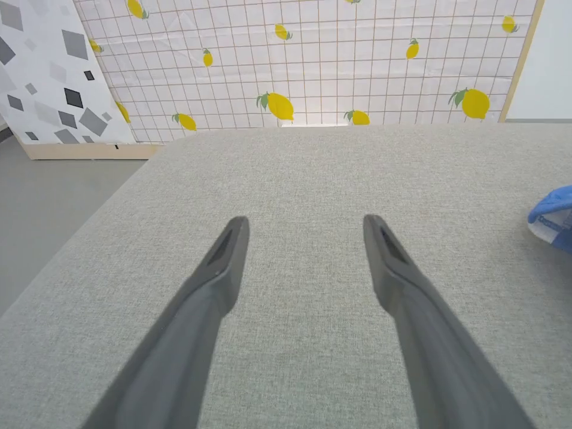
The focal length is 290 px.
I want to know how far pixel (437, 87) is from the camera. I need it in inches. 31.5 in.
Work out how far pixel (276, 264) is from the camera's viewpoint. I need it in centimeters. 23.5 cm.
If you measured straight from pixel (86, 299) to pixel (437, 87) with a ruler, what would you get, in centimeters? 92.7 cm.
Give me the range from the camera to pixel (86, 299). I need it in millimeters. 241 mm.
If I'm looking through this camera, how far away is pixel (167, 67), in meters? 0.878 m.
